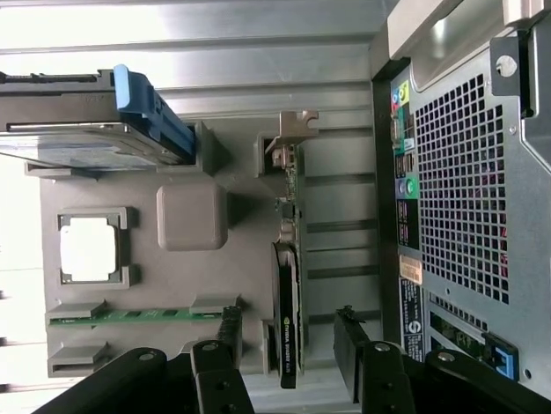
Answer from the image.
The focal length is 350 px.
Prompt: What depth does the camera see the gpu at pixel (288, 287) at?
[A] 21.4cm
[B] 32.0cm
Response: [A]

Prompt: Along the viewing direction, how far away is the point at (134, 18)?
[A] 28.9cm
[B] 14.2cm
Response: [A]

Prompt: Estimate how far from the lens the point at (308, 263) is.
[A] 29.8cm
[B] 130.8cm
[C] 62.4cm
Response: [A]

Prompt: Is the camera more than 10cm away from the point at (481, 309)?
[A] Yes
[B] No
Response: [A]

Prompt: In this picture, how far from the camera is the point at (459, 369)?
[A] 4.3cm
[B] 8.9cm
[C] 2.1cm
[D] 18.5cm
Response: [B]

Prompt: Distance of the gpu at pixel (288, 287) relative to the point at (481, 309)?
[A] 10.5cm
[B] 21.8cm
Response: [A]

